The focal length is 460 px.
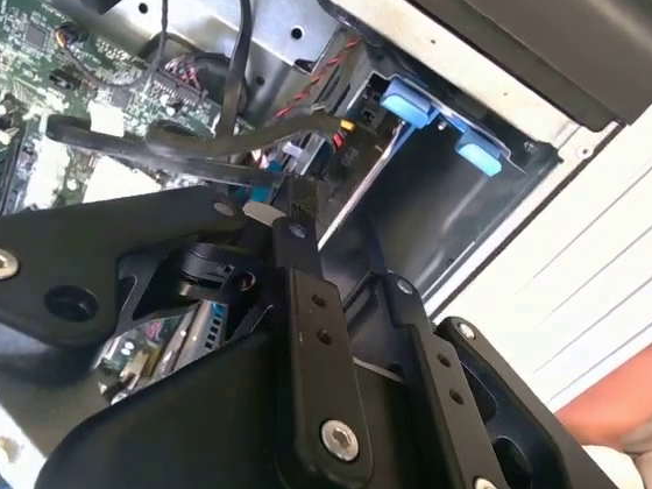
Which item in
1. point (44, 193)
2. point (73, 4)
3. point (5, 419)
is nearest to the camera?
point (5, 419)

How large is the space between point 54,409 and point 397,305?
2.87 inches

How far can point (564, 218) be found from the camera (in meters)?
0.350

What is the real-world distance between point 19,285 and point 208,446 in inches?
1.40

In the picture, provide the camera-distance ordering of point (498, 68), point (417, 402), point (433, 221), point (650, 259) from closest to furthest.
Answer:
point (417, 402) < point (498, 68) < point (433, 221) < point (650, 259)

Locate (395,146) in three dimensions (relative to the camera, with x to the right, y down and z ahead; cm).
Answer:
(2.7, -3.8, 17.8)

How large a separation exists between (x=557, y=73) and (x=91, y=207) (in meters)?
0.129

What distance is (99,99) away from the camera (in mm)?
290

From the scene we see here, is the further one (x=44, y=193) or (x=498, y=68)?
(x=44, y=193)

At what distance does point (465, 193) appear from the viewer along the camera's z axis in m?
0.209

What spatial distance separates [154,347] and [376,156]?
0.987ft

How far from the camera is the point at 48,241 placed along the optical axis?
0.242ft

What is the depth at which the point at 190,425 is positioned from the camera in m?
0.064

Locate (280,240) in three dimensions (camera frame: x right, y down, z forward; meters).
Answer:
(-0.011, -0.001, 0.110)

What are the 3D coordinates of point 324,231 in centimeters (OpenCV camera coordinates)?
(-0.1, -0.5, 18.1)

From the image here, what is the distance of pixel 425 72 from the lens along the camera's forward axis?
0.156 metres

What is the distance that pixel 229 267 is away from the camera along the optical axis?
102 mm

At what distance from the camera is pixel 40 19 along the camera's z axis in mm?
266

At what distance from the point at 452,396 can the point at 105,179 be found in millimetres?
296

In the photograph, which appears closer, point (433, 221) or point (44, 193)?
point (433, 221)

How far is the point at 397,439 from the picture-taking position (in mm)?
78

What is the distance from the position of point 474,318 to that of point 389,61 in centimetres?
29.0

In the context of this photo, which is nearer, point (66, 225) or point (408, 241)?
point (66, 225)
